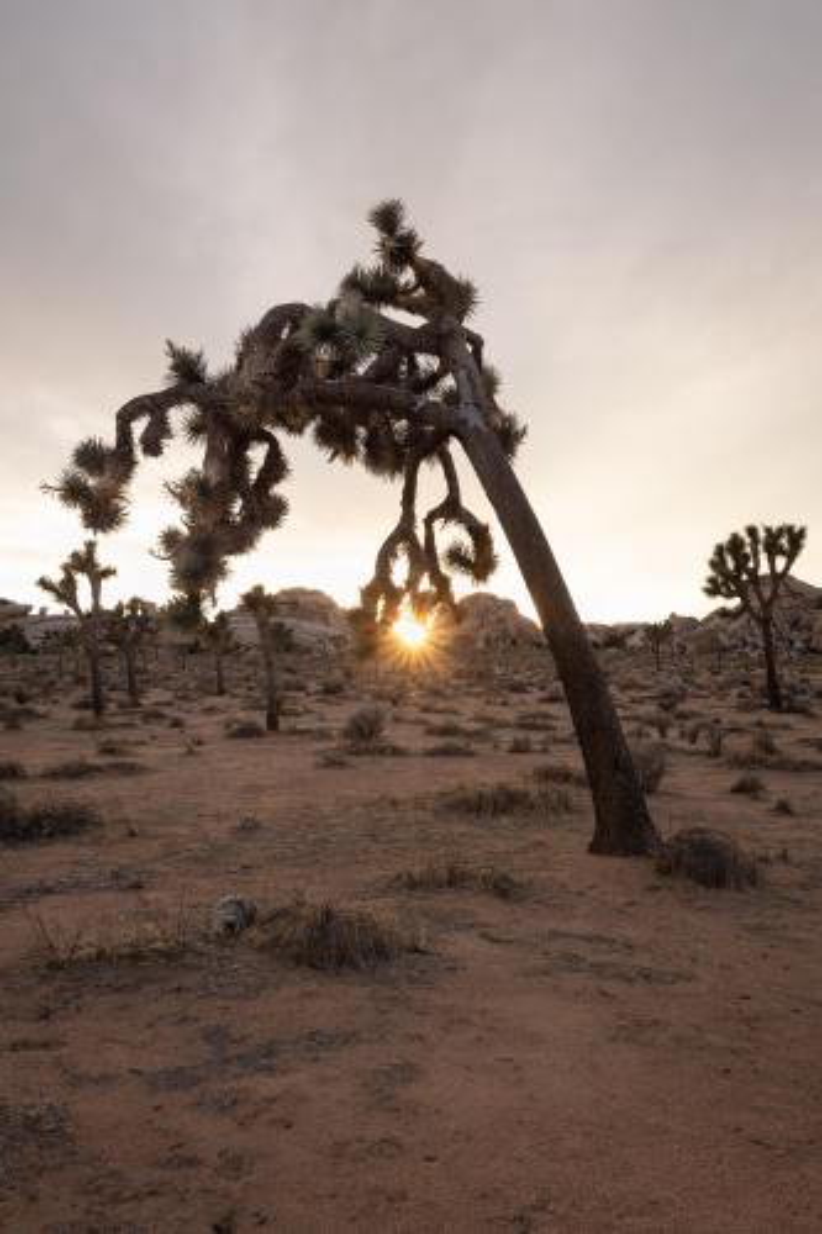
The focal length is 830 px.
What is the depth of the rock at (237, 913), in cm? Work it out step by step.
Edges: (213, 915), (257, 915)
Physical size ≈ 28.7 cm
Size in the image = 257 − 213 = 44 px
Distance from the camera = focal length × physical size / size in the image = 830 × 28.7 / 44 = 541.4 cm
